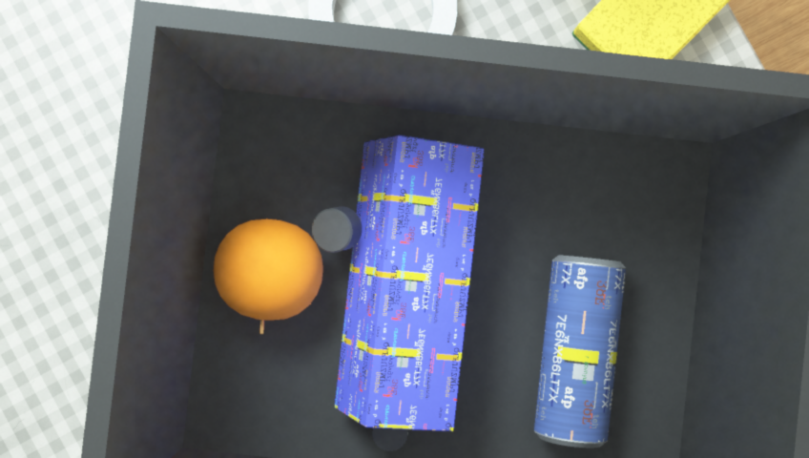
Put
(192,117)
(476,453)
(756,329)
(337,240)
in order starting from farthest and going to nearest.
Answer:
(476,453) → (337,240) → (192,117) → (756,329)

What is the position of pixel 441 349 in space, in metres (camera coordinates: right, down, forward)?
(0.025, 0.083, 0.708)

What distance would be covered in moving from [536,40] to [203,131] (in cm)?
26.2

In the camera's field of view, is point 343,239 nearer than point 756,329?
No

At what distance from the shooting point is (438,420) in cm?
70.9

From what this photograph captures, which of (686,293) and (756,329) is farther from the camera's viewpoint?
(686,293)

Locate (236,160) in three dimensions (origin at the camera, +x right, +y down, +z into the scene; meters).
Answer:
(-0.128, -0.052, 0.785)

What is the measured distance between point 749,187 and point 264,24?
1.115 ft

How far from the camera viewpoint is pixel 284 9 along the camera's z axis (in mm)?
790

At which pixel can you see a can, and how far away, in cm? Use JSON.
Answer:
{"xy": [579, 351], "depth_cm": 72.9}

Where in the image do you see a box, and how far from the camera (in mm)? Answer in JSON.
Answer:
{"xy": [409, 283], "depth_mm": 700}

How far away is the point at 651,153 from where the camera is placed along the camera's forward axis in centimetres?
78.5

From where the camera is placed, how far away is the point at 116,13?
0.790 metres

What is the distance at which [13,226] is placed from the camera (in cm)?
78.6

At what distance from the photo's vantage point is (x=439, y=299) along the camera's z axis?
70.7 cm

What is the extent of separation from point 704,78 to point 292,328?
365 millimetres

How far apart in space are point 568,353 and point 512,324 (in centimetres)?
6.3

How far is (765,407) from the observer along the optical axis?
614 millimetres

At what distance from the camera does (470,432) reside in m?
0.780
